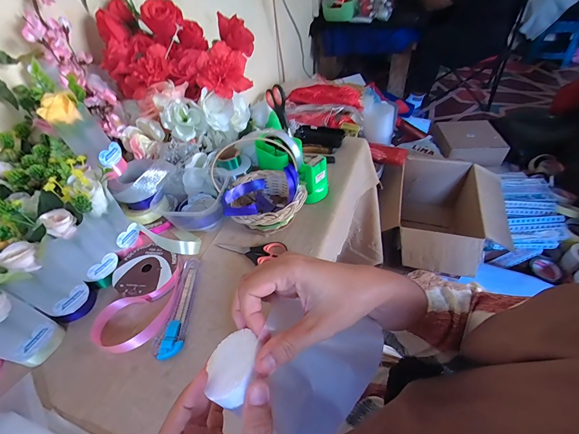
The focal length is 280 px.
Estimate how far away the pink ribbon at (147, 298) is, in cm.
39.7
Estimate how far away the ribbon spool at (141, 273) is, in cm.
43.3
